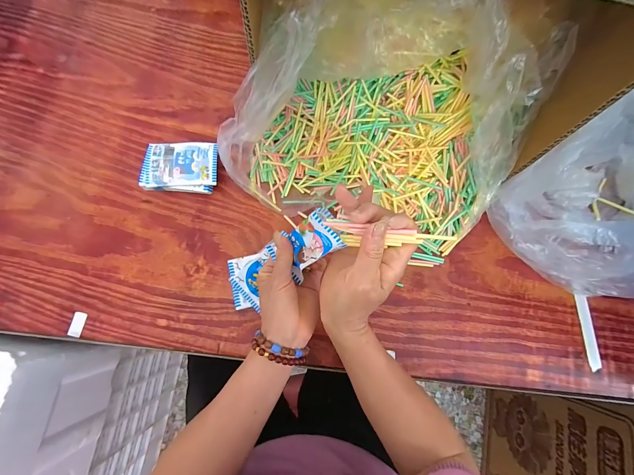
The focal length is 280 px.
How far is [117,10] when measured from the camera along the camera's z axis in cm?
50.7

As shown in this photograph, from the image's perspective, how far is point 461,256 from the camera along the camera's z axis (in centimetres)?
42.4

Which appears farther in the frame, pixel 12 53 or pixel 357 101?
pixel 12 53

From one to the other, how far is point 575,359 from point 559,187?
0.810 ft

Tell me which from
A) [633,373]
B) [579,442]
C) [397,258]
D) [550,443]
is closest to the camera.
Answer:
[397,258]

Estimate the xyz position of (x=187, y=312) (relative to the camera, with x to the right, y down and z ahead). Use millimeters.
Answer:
(-185, 107, 399)

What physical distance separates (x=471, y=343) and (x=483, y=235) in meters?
0.163

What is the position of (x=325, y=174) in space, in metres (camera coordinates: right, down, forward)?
(0.013, -0.095, 0.424)

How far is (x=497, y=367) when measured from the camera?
0.391m

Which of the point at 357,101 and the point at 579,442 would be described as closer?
the point at 357,101

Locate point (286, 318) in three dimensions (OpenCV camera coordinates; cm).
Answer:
(-3.2, 8.7, 29.9)

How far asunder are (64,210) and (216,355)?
0.323 metres

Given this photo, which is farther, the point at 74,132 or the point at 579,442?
the point at 579,442

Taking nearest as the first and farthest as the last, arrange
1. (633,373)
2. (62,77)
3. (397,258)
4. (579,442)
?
(397,258)
(633,373)
(62,77)
(579,442)

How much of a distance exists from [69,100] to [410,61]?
21.33 inches

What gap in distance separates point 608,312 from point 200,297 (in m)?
0.596

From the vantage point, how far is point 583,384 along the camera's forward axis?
1.266 feet

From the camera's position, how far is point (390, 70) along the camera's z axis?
1.225 ft

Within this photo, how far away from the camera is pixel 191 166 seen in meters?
0.414

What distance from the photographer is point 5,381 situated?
350 millimetres

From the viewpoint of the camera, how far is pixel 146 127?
1.492 feet

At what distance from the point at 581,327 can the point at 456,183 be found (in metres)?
0.278

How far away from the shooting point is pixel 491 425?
2.937 ft
